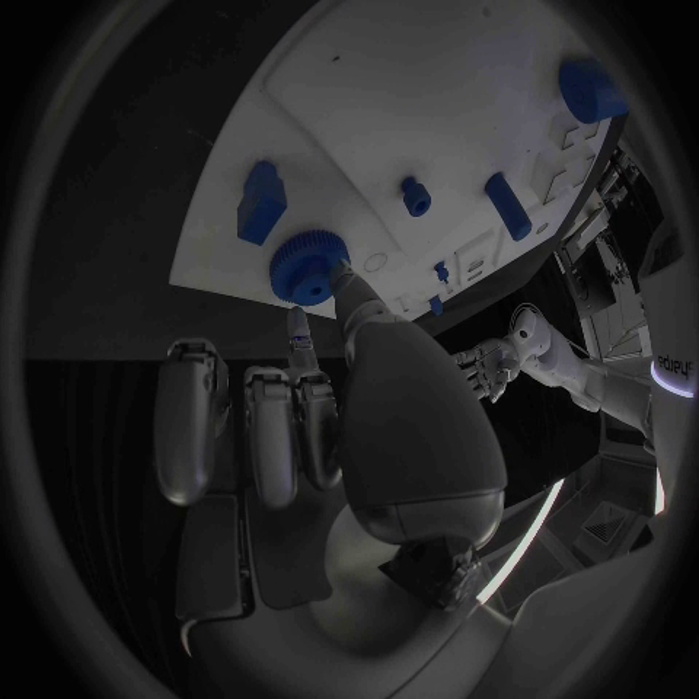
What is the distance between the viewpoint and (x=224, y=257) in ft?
0.35

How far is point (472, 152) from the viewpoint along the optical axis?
7.4cm

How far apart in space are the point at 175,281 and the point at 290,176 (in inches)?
3.78

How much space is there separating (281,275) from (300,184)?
0.165ft

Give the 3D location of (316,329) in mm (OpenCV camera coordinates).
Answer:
(-38, -20, 270)

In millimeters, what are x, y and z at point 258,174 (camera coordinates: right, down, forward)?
(-37, -60, 66)

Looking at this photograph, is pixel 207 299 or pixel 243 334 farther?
pixel 243 334

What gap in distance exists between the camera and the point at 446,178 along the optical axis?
3.52 inches

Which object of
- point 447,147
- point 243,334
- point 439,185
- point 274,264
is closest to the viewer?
point 447,147

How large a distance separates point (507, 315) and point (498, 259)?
1.10 meters

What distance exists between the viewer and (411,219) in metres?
0.11

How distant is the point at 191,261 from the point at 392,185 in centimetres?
12.4

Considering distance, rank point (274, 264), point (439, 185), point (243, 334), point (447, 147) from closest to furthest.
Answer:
point (447, 147) → point (439, 185) → point (274, 264) → point (243, 334)

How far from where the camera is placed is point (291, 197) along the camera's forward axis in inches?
3.59

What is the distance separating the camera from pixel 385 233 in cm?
14.0

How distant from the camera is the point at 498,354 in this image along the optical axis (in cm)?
32.6

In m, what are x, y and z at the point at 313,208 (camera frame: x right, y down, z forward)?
(-0.018, -0.065, 0.103)

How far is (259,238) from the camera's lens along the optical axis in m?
0.08

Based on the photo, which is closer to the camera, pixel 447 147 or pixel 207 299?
pixel 447 147

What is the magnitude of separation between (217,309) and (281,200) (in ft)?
0.41

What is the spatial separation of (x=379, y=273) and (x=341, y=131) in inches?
5.26

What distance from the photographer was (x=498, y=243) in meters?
0.20

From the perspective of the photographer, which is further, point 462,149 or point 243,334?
point 243,334
